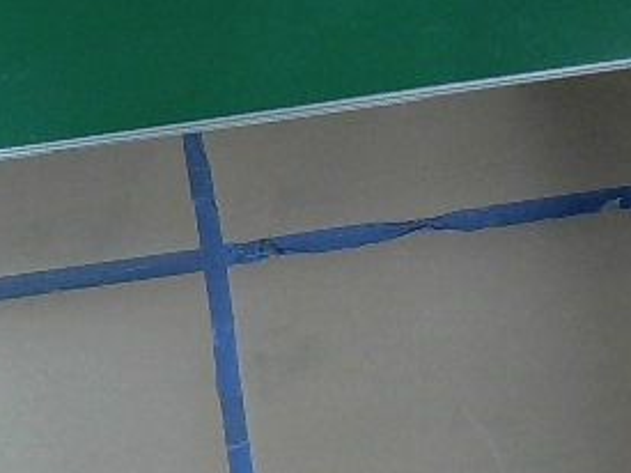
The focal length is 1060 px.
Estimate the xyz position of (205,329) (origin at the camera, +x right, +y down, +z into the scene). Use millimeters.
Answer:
(-49, 41, 466)

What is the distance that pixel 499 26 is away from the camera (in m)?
0.413

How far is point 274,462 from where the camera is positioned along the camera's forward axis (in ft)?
1.539

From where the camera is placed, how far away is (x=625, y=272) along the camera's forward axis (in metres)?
0.492

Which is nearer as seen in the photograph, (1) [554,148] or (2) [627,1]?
(2) [627,1]

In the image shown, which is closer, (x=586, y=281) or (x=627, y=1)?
(x=627, y=1)

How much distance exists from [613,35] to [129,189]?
0.204m

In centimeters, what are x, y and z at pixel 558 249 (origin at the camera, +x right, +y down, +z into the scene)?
(10.7, 0.6, 48.8)

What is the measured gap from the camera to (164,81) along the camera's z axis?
39.6 cm

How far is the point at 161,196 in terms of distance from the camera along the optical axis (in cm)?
46.7

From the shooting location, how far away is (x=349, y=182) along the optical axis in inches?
18.78

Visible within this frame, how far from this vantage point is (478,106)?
0.485 metres

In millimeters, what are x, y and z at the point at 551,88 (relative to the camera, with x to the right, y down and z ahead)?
(103, -64, 490)

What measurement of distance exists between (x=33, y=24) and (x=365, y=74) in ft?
0.407

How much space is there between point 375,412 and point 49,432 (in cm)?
14.6

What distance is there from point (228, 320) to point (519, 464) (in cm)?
14.7

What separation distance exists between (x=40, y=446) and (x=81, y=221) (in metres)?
0.101

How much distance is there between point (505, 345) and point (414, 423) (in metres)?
0.054

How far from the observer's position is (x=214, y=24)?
40.0 cm

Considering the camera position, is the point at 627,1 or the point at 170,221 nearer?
the point at 627,1

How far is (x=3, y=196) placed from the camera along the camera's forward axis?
1.502 ft
